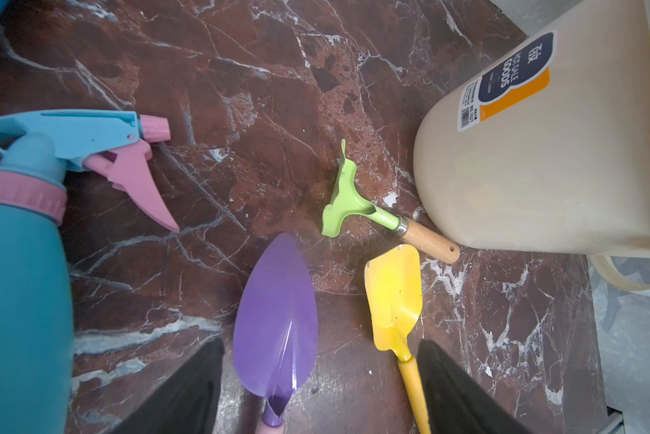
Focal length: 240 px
Where does the yellow shovel at 393,293 sit laterally compared with the fingertips? Use a full sentence. -> I need to move sideways to line up with the yellow shovel at 393,293, and the move is 7.3 cm right.
Sideways move to line up with the green rake at 345,195, please. Use a full sentence. -> Compared with the fingertips, the green rake at 345,195 sits off to the side by 2.4 cm right.
In the gripper frame, where vertically is the green rake at 345,195 compared with the gripper's line of pointing? Use a full sentence. -> Aligning the fingers with the green rake at 345,195, as seen in the wrist camera, takes a vertical move of 0.5 cm up.
side-to-side offset of the purple trowel at 273,319 from fingertips
Use a full sentence. -> The lateral offset of the purple trowel at 273,319 from the gripper fingertips is 3.0 cm left.
Give the straight-line distance between the cream bucket at 536,176 and the tool tip. Use a full sentence. -> From the end effector fingertips to the cream bucket at 536,176 it is 18.7 cm.
